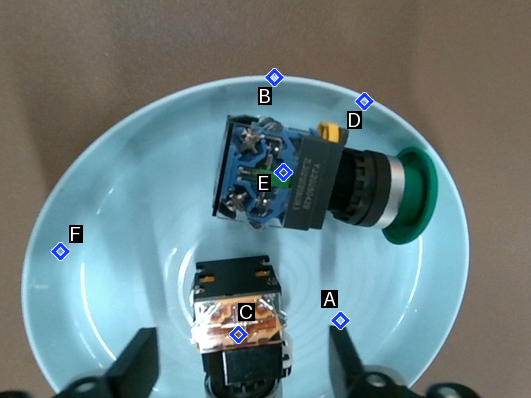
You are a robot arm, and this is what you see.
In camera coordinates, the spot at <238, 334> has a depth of 142 mm.
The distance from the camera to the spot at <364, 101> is 130 mm.
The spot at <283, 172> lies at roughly 125 mm from the camera.
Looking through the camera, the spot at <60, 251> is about 141 mm away.
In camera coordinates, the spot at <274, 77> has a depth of 122 mm.
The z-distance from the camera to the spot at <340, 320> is 186 mm.
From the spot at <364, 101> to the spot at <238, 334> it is 99 mm.
